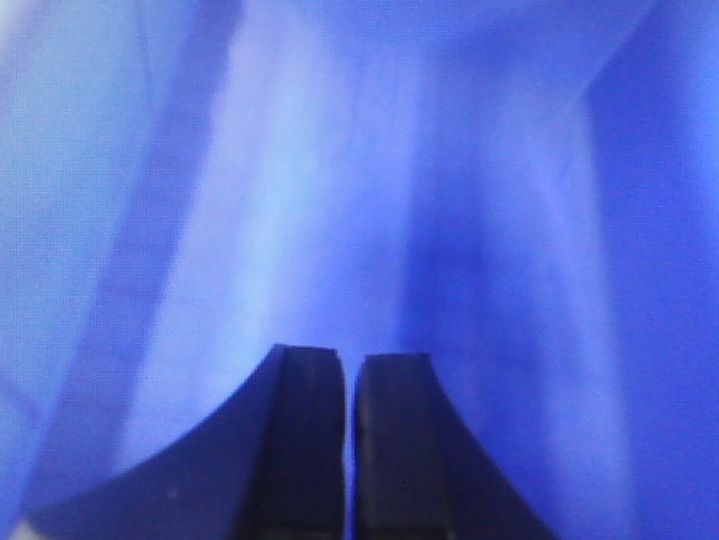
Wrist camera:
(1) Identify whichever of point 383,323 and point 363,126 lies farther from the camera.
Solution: Point 363,126.
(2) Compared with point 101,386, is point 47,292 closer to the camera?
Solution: Yes.
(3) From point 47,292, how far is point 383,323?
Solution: 7.1 inches.
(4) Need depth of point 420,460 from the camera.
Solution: 3.2 inches.
